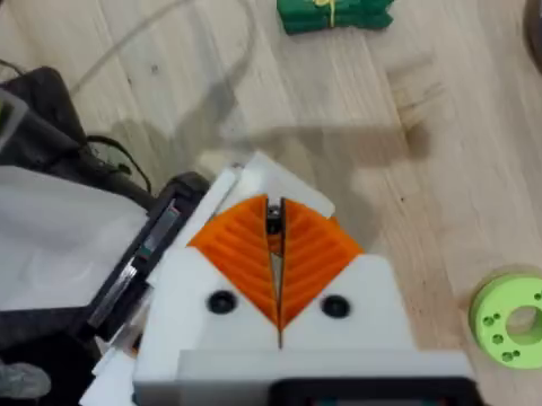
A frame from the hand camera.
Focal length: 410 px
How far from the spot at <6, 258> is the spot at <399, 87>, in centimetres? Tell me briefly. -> Between the spot at <399, 87> and the spot at <6, 258>, the distance is 33 centimetres.
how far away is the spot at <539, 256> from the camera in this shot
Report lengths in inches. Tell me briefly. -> Along the camera's viewing axis, the spot at <539, 256> is 15 inches out.
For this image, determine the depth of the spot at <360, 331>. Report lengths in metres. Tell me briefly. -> The spot at <360, 331> lies at roughly 0.11 metres from the camera.
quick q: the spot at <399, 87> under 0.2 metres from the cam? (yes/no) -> no
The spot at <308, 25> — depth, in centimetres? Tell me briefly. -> The distance from the camera to the spot at <308, 25> is 36 centimetres.
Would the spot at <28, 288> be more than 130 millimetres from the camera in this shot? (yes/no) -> yes
